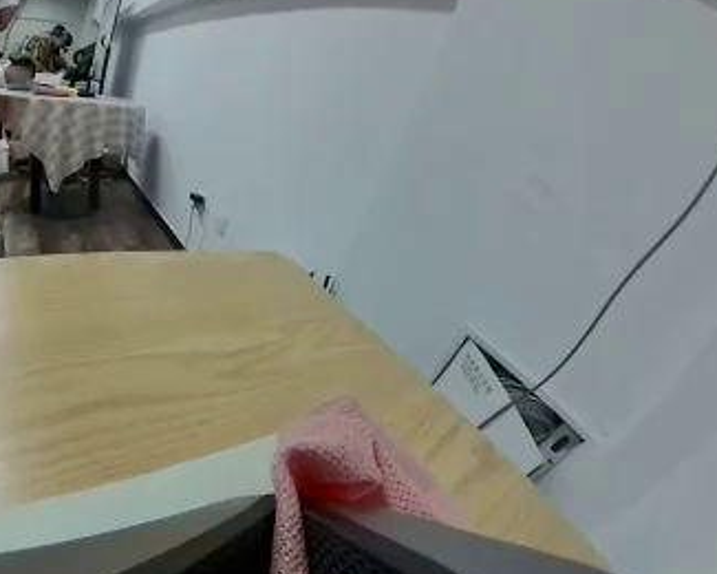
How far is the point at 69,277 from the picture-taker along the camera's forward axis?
0.23 m

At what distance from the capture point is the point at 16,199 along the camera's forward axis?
1.52m

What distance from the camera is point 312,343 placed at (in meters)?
0.30

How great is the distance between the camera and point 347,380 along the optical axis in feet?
0.92

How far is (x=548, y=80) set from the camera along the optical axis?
534mm

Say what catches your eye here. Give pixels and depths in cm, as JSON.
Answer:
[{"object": "cloth", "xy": [334, 453], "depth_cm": 10.0}]

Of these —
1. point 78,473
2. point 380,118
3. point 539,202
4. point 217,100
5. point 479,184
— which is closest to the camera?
point 78,473

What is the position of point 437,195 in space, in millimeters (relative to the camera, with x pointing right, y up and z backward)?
(166, 189, -694)

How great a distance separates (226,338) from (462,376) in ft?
1.71

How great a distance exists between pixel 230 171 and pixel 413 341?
1.07 metres

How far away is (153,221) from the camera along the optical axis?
200.0 cm

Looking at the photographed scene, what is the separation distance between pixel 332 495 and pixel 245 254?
35.8cm

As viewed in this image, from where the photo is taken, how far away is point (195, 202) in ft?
5.10

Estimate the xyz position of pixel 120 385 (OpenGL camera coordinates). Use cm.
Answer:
(-15.1, -6.1, -17.2)

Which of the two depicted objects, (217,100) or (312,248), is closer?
(312,248)

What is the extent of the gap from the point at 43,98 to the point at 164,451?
202.0 centimetres

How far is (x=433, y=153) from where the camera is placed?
69.5 cm

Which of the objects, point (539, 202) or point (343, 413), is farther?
point (539, 202)
